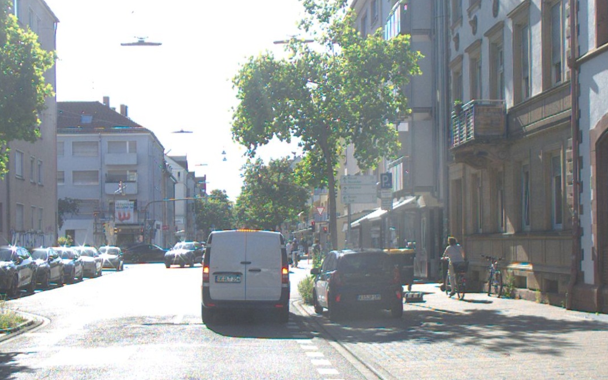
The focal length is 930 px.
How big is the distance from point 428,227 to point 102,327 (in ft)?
65.6

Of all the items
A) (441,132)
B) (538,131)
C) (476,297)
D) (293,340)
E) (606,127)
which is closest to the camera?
(293,340)

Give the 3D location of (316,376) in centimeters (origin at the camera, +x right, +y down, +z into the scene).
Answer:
(15, 219, 1134)

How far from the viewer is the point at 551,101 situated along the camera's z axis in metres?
22.5

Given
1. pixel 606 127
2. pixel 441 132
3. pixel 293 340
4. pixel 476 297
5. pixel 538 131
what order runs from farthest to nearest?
pixel 441 132
pixel 476 297
pixel 538 131
pixel 606 127
pixel 293 340

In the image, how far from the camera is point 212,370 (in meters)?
11.7

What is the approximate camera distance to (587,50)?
66.6ft

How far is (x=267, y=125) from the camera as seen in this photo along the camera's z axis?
95.9 feet

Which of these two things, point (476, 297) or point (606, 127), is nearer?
point (606, 127)

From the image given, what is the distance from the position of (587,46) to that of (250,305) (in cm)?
892

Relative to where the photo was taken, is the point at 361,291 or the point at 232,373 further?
the point at 361,291

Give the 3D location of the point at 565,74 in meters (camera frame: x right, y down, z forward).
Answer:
(5.94, -2.50, 21.65)

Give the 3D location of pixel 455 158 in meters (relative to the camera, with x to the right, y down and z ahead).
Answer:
(4.49, -0.87, 27.88)

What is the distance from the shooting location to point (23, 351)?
14429 millimetres

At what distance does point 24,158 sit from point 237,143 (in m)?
26.0

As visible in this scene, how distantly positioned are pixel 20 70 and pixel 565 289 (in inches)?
503

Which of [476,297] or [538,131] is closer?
[538,131]

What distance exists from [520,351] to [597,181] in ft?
24.3

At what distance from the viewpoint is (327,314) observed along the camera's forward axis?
857 inches

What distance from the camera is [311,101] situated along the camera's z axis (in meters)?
25.6

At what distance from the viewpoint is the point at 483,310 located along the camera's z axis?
21.2 meters

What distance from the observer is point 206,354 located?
13.6 metres

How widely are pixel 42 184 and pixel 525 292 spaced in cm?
3895
